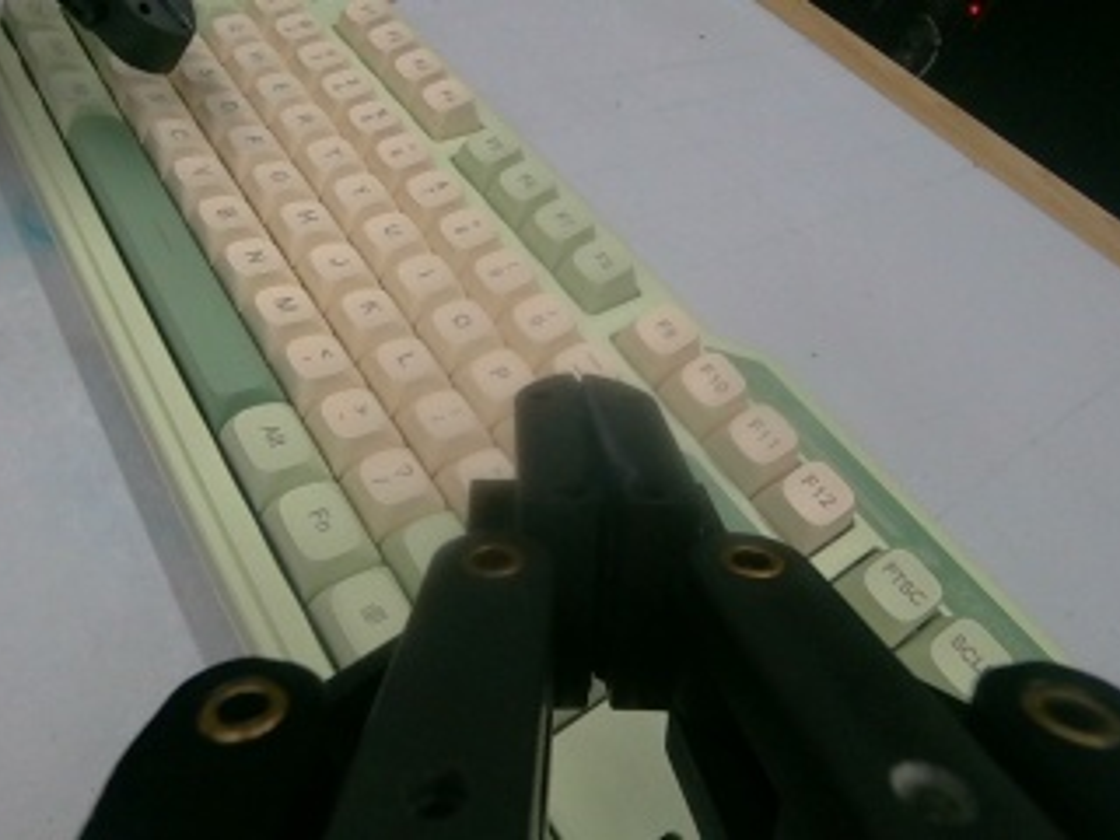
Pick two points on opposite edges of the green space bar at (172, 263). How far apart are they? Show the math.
True size ≈ 1.6 cm
Edge pixels: (137, 282), (196, 251)
Size in the image = √((196 − 137)² + (282 − 251)²) = 67 px
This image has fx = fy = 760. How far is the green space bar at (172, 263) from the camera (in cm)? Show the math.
Distance = focal length × true size / size in the image = 760 × 1.6 / 67 = 18.1 cm
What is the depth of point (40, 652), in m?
0.157
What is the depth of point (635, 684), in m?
0.081
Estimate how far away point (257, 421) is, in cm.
16.9
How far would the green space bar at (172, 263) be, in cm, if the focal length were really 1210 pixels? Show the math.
Distance = focal length × true size / size in the image = 1210 × 1.6 / 67 = 28.9 cm
